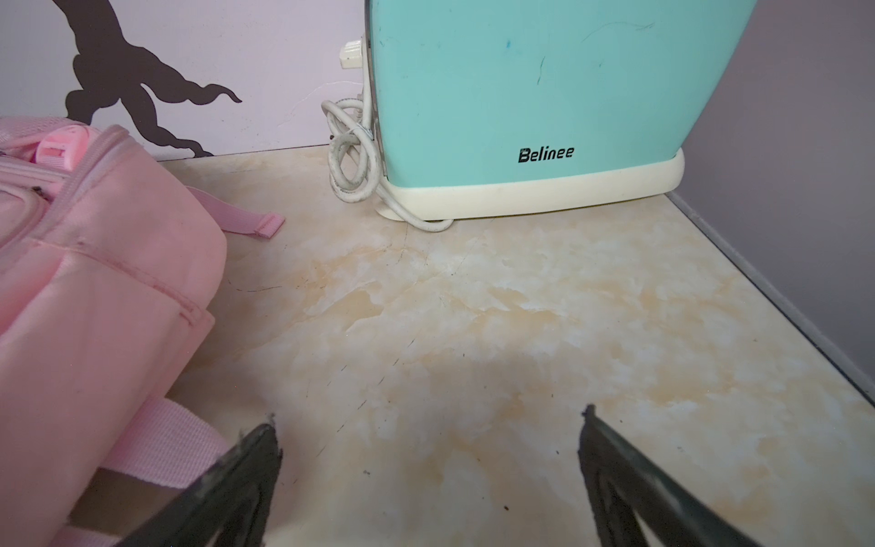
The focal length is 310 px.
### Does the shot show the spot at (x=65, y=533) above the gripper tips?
no

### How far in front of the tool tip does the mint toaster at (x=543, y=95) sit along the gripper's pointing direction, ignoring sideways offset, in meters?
0.180 meters

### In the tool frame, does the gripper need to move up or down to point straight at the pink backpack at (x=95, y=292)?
up

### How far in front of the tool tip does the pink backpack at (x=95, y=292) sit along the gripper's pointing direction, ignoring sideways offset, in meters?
0.030 meters

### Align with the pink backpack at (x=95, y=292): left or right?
left

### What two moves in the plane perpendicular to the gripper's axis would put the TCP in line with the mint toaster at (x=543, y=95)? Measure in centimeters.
right by 7.4 centimeters; up by 9.2 centimeters

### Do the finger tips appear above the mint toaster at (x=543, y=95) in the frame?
no

